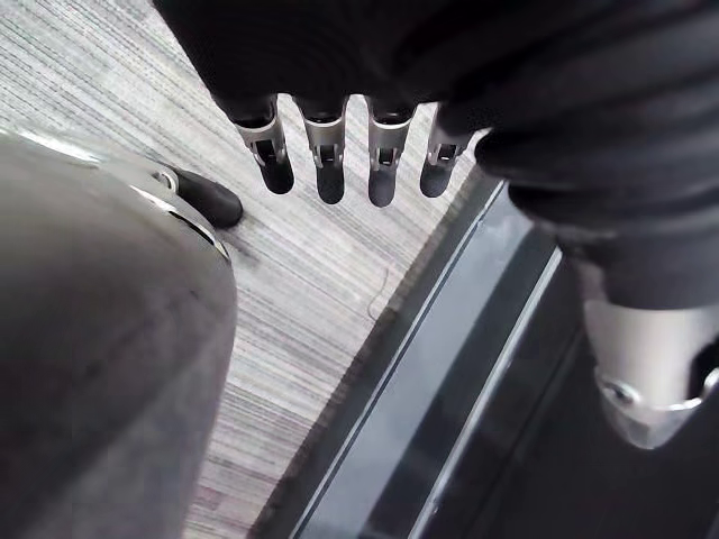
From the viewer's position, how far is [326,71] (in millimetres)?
73

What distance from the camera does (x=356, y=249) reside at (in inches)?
25.32

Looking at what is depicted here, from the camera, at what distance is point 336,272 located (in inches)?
24.91

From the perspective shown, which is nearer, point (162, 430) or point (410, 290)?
point (162, 430)

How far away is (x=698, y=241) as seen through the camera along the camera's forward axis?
0.061 meters

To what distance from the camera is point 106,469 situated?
83 millimetres

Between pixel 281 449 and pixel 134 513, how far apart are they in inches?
23.40

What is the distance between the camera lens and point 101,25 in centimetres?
46.6

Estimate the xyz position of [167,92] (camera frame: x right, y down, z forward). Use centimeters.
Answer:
(-29.8, -27.6, 50.5)

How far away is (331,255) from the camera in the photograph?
0.626 meters

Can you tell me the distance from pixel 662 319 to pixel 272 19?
99 mm

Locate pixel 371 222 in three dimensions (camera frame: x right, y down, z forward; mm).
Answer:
(3, -108, 649)

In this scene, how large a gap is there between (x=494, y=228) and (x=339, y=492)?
1.627 feet

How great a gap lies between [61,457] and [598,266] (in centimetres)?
12.2

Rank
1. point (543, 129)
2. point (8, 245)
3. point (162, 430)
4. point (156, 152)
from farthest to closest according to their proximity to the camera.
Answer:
point (156, 152)
point (162, 430)
point (8, 245)
point (543, 129)

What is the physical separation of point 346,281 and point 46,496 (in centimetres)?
57.6

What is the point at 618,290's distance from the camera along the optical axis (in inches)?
2.92

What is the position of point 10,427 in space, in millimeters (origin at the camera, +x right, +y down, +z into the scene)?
(-70, 29, 65)

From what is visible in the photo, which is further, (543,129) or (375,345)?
(375,345)

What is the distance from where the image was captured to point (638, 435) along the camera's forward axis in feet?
0.319

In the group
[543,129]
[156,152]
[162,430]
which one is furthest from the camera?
[156,152]

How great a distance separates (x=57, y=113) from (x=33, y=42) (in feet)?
0.311

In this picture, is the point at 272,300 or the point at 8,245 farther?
the point at 272,300
